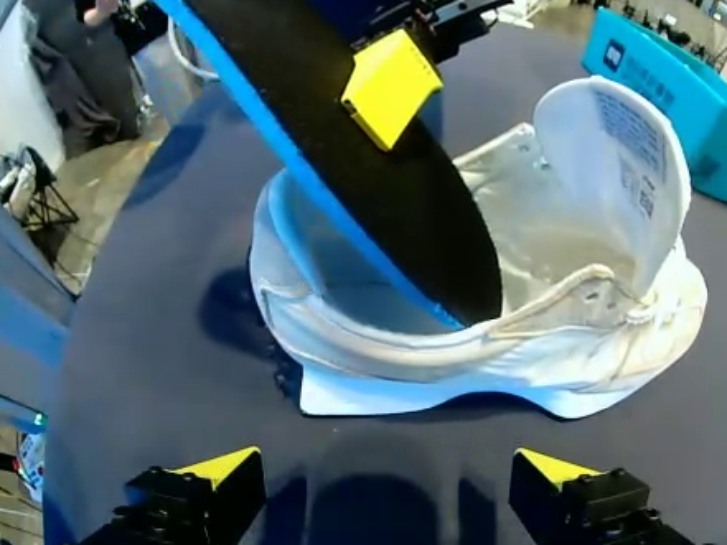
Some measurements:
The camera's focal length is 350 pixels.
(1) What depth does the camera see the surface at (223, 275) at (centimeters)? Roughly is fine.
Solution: 24 cm
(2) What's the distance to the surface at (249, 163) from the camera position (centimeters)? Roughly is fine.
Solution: 31 cm
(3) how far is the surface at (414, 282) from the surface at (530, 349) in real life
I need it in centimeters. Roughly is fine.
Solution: 6 cm
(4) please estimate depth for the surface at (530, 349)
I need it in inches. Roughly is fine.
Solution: 5 in
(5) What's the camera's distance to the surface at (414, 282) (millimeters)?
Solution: 93 mm
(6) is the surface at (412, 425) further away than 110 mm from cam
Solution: Yes
